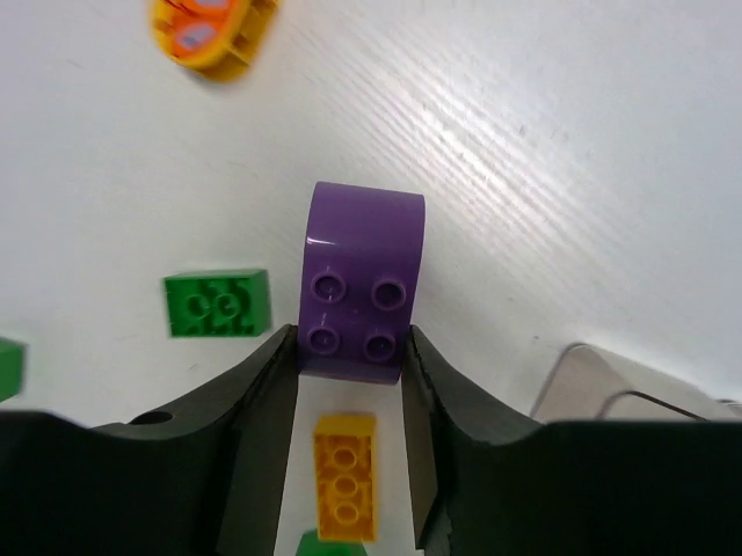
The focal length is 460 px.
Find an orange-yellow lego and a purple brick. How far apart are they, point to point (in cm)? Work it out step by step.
Orange-yellow lego: pixel (210, 37), depth ≈ 19.1 cm
Purple brick: pixel (364, 231), depth ≈ 13.0 cm
Difference across the image ≈ 11.2 cm
Depth difference = 19.1 − 13.0 = 6.1 cm
Distance = √(difference across the image² + depth difference²) = √(11.2² + 6.1²) = 12.8 cm
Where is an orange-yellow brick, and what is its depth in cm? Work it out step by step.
Pixel: (343, 437)
Opposite edges: (316, 479), (375, 477)
Apparent size = √((375 − 316)² + (479 − 477)²) = 59 px
Physical size ≈ 3.1 cm
Distance = focal length × physical size ÷ apparent size = 460 × 3.1 ÷ 59 = 24.2 cm
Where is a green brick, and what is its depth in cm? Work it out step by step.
Pixel: (225, 304)
Opposite edges: (168, 307), (269, 302)
Apparent size = √((269 − 168)² + (307 − 302)²) = 101 px
Physical size ≈ 5.0 cm
Distance = focal length × physical size ÷ apparent size = 460 × 5.0 ÷ 101 = 22.8 cm
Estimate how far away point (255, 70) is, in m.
0.222
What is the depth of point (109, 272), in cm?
25.1
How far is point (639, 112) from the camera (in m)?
0.207
